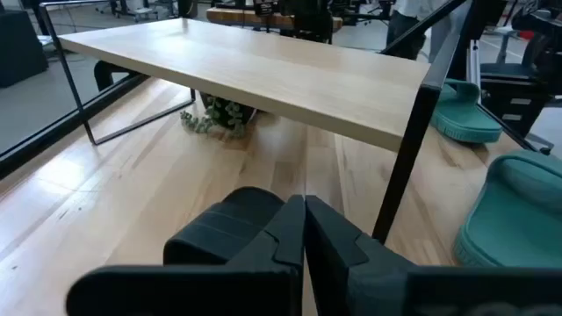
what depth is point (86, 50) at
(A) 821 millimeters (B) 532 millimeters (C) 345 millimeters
(C) 345 millimeters
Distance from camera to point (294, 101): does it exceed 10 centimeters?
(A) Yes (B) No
(A) Yes
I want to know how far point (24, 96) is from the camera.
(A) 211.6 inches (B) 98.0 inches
(B) 98.0 inches
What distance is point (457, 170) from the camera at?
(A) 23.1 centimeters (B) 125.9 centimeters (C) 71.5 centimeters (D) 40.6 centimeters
(D) 40.6 centimeters
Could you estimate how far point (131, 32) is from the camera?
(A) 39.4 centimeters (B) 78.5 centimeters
(A) 39.4 centimeters
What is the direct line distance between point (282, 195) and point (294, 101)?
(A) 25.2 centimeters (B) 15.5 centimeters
(B) 15.5 centimeters
